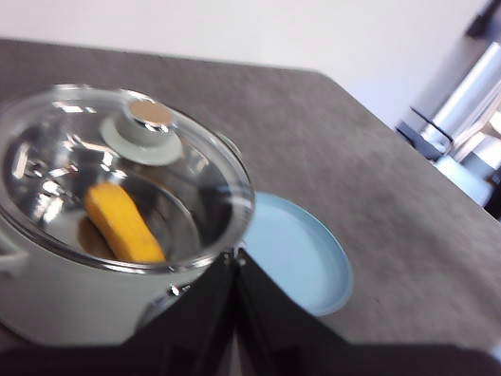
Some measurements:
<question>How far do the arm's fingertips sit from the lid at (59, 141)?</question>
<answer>0.330 m</answer>
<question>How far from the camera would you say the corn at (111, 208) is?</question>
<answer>0.399 m</answer>
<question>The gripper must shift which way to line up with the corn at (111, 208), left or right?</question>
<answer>left</answer>
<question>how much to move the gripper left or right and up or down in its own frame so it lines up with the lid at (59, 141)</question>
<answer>0.166 m to the left, then 0.043 m down</answer>
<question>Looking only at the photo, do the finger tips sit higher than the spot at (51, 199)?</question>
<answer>no</answer>
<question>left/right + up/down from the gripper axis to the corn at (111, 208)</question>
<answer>0.113 m to the left, then 0.097 m down</answer>
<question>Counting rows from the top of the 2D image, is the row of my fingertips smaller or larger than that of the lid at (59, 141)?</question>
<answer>larger</answer>
